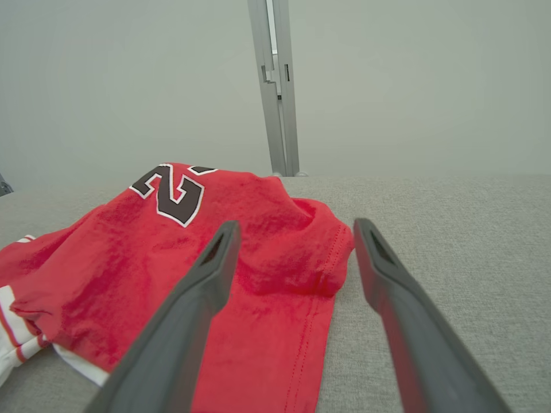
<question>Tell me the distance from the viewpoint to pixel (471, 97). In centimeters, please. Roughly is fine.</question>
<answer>~58 cm</answer>
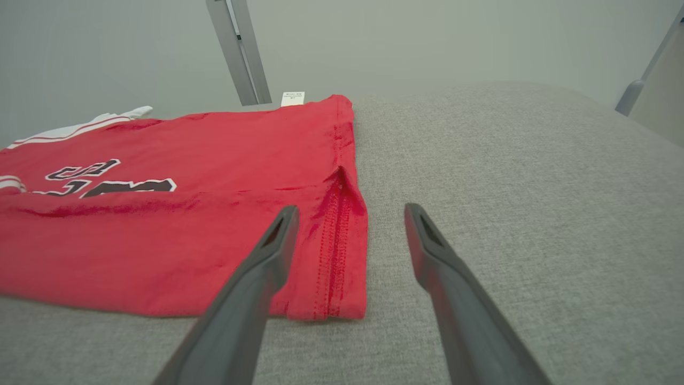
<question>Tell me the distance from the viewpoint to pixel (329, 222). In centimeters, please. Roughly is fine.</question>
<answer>~16 cm</answer>
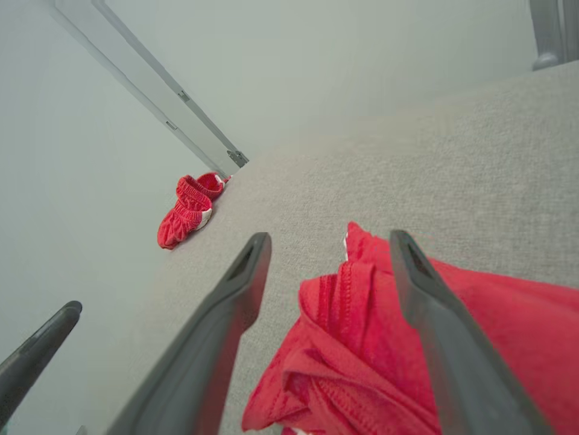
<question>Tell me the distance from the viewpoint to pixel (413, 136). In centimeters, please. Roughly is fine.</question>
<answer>~29 cm</answer>
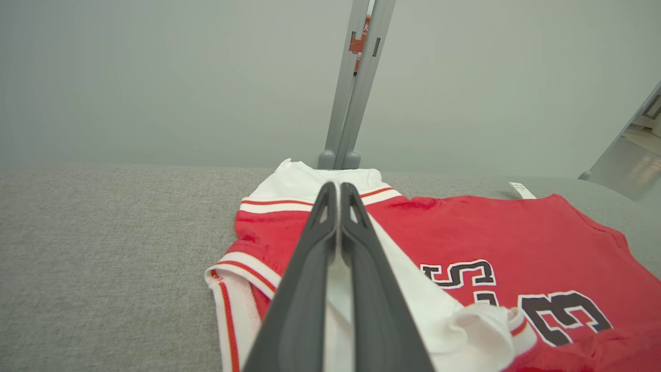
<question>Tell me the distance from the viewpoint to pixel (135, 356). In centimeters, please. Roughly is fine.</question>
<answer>~12 cm</answer>
